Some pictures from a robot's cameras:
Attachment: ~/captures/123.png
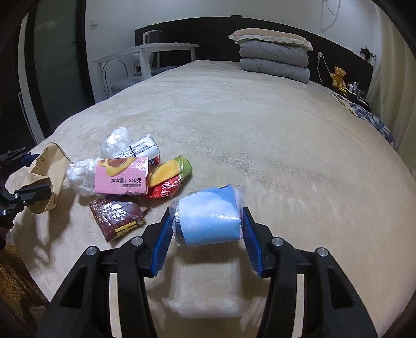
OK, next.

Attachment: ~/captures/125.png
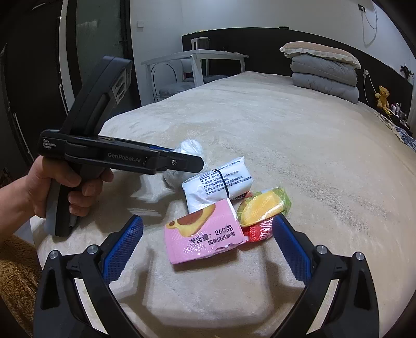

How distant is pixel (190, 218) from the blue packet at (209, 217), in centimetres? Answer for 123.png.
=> 1 cm.
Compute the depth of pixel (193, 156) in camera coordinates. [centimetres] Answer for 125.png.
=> 17 cm.
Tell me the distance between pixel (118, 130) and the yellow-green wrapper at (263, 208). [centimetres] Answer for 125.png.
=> 36 cm.
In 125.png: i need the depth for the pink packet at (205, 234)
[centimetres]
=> 12 cm.
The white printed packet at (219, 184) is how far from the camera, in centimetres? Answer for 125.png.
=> 16 cm.
